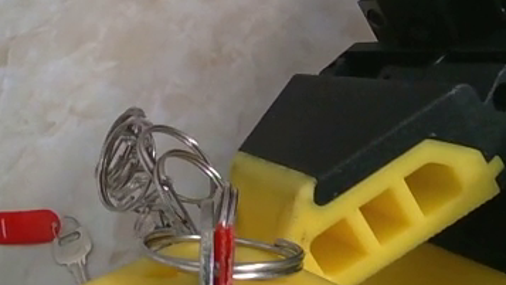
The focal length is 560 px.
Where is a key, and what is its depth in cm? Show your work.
Position in the image: (74, 241)
Endpoints: (70, 272), (75, 219)
Size in pixels = sqrt((75 - 70)**2 + (272 - 219)**2) = 53 px
Actual size ~ 3.4 cm
Depth = focal length * actual size / size in pixels = 560 * 3.4 / 53 = 35.9 cm
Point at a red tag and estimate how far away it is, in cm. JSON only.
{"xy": [20, 227], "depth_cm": 36.5}
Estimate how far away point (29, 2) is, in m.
0.498
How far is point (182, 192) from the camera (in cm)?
38.5
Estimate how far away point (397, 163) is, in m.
0.108
